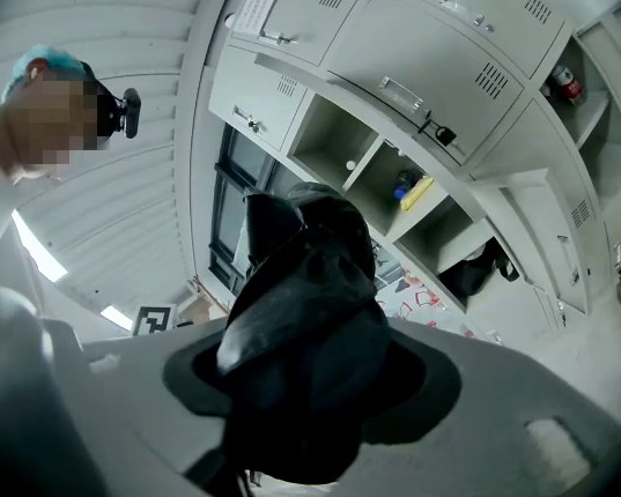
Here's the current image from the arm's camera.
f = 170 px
The z-distance from the camera to the point at (406, 345) is 3 inches.
The z-distance from the camera to the point at (448, 153) is 12 inches.
The z-distance from the camera to the point at (145, 215) is 63 inches.
The z-distance from the camera to the point at (297, 167) is 20 inches.
The z-distance from the camera to the point at (167, 313) is 8 inches.
